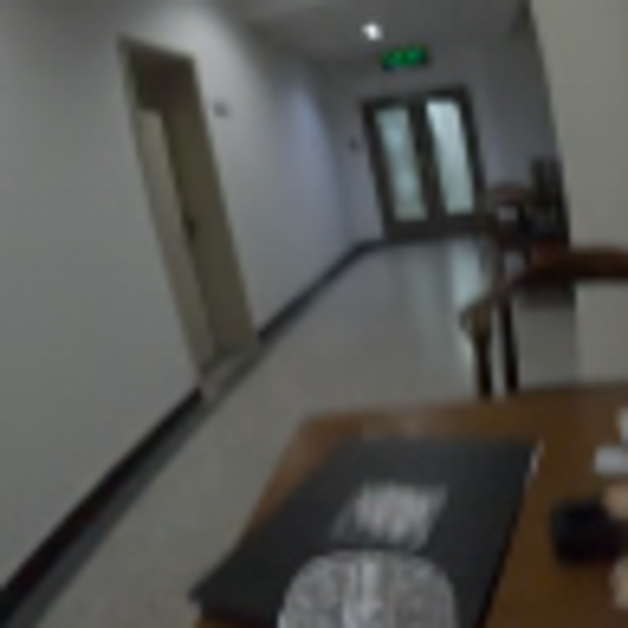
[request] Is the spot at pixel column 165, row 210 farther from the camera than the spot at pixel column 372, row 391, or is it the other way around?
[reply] The spot at pixel column 165, row 210
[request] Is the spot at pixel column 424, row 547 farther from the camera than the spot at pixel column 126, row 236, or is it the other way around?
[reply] The spot at pixel column 126, row 236
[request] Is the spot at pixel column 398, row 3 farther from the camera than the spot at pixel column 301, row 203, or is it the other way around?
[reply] The spot at pixel column 301, row 203
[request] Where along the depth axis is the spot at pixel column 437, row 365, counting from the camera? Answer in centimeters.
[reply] 305 cm
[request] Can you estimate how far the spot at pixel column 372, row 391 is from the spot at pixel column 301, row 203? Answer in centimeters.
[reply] 304 cm
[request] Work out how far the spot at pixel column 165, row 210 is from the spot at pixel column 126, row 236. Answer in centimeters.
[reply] 84 cm
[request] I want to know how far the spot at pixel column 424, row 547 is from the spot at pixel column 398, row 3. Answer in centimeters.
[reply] 527 cm
